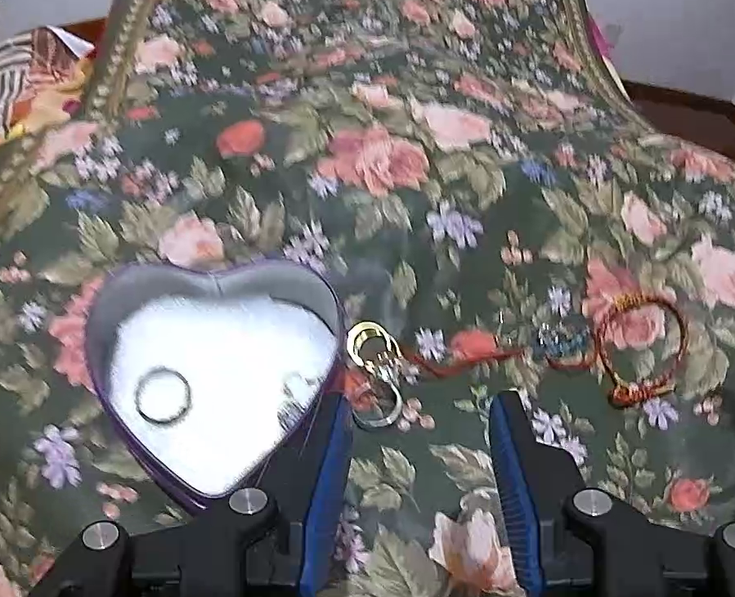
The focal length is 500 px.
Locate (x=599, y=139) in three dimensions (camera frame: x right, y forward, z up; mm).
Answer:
(168, 327, 117)

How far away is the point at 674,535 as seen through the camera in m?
0.064

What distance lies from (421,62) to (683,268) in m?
0.298

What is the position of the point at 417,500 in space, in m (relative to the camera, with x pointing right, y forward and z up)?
(0.017, 0.178, -0.076)

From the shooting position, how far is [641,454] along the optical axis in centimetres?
19.6

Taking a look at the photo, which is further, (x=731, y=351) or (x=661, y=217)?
(x=661, y=217)

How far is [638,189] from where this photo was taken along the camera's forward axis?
289 millimetres

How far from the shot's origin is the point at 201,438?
0.516ft

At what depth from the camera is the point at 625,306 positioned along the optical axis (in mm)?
250

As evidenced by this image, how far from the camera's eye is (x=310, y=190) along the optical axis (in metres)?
0.251

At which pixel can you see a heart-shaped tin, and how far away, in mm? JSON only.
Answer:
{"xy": [213, 384], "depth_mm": 174}

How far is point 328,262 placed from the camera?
0.242m

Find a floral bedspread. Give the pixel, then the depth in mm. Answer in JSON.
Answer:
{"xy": [422, 147], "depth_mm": 282}

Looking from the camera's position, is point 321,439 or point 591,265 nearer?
point 321,439

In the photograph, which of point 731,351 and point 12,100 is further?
point 12,100

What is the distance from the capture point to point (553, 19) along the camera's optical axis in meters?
0.686

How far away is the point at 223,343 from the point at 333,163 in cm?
12.0

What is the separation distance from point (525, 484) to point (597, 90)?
73.0cm

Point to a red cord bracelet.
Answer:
(638, 352)

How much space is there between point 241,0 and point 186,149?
396mm
